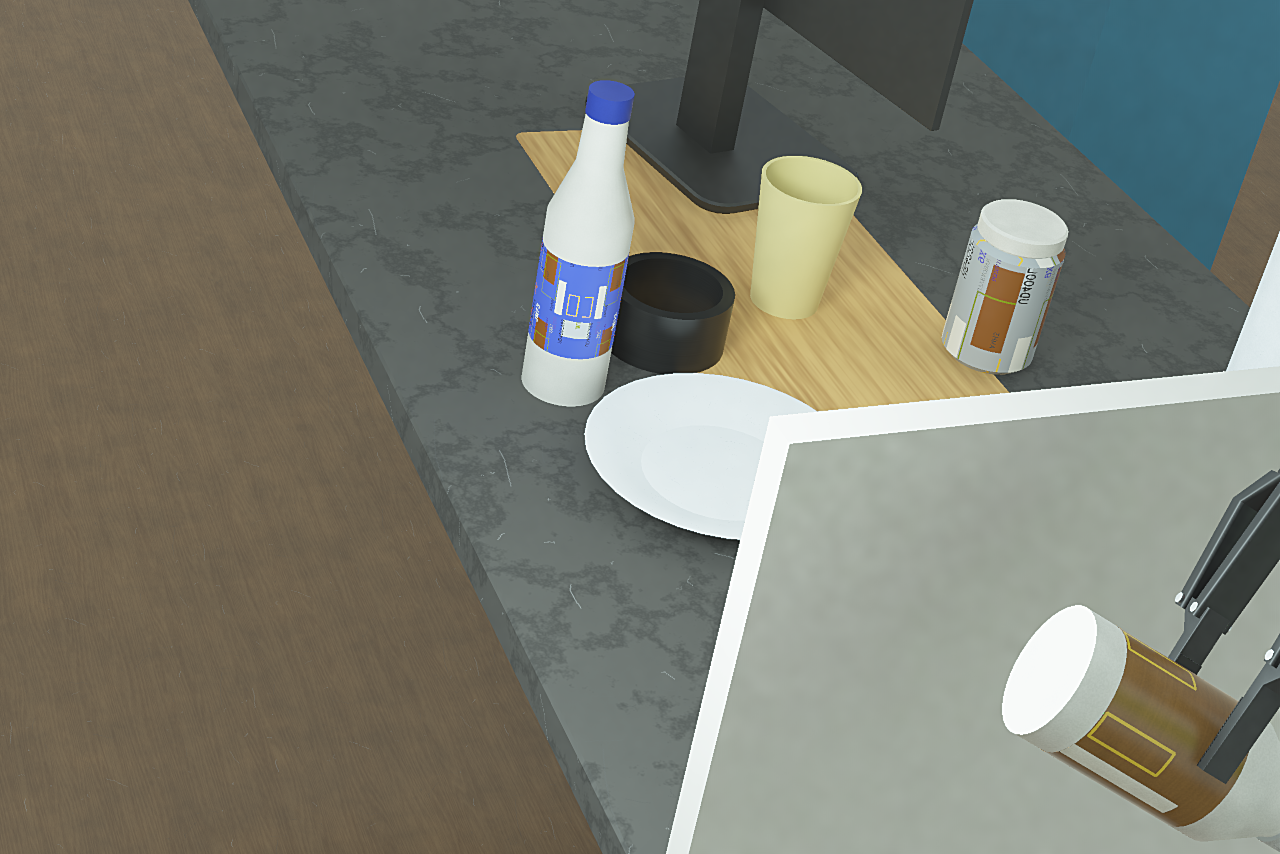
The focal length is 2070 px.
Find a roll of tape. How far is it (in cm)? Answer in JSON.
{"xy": [672, 332], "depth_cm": 149.3}
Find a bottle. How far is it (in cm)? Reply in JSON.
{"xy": [583, 260], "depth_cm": 139.2}
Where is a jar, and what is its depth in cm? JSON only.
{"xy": [1005, 286], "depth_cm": 153.7}
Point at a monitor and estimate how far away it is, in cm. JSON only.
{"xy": [739, 143], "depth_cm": 181.9}
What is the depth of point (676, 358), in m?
1.506
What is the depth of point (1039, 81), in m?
2.682
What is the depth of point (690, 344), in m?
1.502
